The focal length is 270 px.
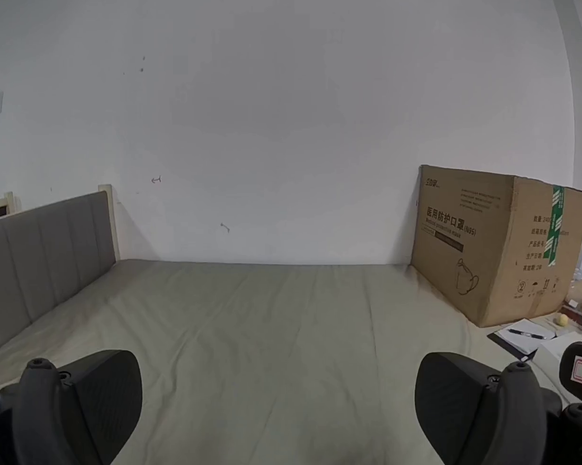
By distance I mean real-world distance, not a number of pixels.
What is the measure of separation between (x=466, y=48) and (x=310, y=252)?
1384 mm

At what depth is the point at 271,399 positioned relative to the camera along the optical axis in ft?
1.62

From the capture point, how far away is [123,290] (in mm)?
893

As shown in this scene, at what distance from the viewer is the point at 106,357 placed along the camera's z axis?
0.224ft

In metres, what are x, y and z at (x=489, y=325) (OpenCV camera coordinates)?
(0.669, 0.314, 0.719)

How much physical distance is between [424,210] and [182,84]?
126.1 cm

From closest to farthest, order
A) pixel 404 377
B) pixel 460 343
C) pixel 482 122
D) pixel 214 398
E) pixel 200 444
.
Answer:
pixel 200 444 < pixel 214 398 < pixel 404 377 < pixel 460 343 < pixel 482 122

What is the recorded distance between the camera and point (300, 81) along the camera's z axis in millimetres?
1068

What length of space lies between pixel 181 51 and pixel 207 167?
1.916ft

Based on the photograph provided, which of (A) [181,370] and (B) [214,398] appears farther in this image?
(A) [181,370]

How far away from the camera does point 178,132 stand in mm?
1098

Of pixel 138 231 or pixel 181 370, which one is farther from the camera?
pixel 138 231

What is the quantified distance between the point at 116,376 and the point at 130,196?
1.33 metres

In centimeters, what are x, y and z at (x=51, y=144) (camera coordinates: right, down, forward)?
(-132.1, -48.5, 104.6)

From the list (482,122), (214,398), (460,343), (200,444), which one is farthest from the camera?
(482,122)

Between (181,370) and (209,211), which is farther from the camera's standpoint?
(209,211)

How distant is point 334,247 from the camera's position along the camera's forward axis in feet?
4.16

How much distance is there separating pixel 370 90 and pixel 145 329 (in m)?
1.29

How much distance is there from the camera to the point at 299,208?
1215 mm

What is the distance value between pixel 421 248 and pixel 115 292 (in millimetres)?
1333

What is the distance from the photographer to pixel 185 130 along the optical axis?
1.10 meters

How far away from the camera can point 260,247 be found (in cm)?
125.1

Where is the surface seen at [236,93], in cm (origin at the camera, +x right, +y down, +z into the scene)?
(-23.4, -61.2, 107.0)
